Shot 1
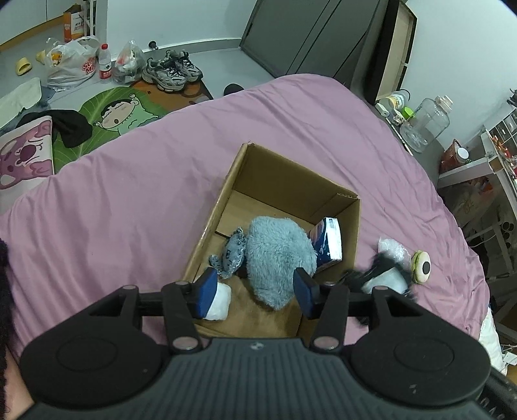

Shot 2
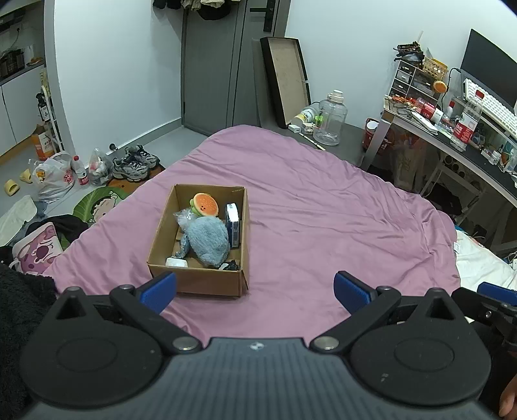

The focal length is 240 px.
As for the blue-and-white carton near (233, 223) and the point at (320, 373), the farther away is the blue-and-white carton near (233, 223).
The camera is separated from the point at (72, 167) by 1154 millimeters.
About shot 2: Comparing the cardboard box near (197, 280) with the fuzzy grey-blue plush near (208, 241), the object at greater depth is the fuzzy grey-blue plush.
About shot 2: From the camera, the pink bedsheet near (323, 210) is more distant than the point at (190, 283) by 231 millimeters.
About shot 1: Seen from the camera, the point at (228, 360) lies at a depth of 53 millimeters.
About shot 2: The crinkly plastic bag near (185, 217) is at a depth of 483 millimeters.
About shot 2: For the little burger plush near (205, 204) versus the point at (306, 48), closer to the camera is the little burger plush near (205, 204).
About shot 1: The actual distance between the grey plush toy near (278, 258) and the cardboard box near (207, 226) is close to 79 millimeters.
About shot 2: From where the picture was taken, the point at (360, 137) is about 1046 millimeters away.
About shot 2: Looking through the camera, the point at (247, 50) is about 1203 millimeters away.
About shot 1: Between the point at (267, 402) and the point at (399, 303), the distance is 67 millimeters.
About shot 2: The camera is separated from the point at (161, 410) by 35 millimeters.
